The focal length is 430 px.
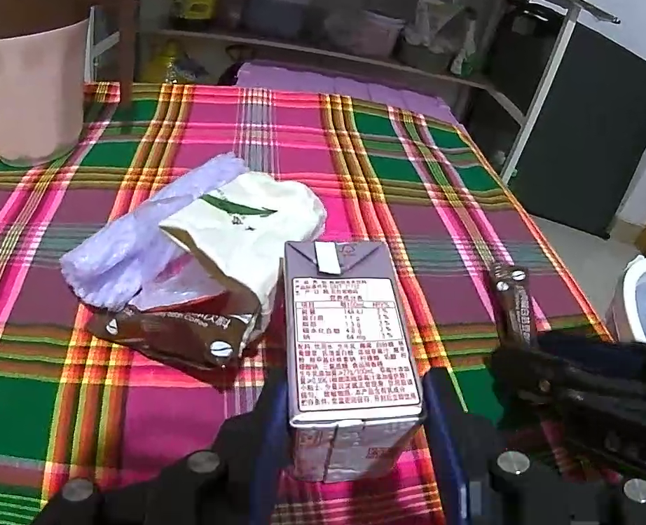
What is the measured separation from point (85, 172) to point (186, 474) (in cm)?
23.5

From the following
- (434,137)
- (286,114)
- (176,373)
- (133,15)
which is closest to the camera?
(176,373)

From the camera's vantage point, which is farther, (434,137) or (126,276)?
(434,137)

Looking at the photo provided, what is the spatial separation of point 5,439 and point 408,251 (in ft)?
0.732

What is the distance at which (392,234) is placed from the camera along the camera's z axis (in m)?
0.255

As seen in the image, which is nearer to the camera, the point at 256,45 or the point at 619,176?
the point at 256,45

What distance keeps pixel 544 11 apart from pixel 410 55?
47.4 cm

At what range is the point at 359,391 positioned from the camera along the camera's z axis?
0.110 m

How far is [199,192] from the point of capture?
0.662 feet

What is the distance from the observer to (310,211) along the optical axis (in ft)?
0.632

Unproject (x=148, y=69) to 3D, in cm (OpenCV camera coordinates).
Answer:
(-51.0, -55.0, 108.0)

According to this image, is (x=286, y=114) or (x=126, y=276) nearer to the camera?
(x=126, y=276)

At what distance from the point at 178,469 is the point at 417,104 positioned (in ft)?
3.423

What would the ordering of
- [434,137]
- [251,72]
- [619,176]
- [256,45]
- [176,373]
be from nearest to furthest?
[176,373] < [434,137] < [251,72] < [256,45] < [619,176]

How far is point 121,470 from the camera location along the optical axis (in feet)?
0.414

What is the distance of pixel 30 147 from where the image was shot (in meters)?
0.236

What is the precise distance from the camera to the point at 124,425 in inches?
5.49

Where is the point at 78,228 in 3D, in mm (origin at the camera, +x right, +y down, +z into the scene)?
(-134, -19, 209)

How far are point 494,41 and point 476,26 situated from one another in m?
0.147

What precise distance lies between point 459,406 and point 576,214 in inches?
59.84

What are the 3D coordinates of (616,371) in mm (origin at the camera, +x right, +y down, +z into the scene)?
(136, 51, 162)

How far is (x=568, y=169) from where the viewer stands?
123.7 cm

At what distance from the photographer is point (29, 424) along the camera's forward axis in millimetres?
128
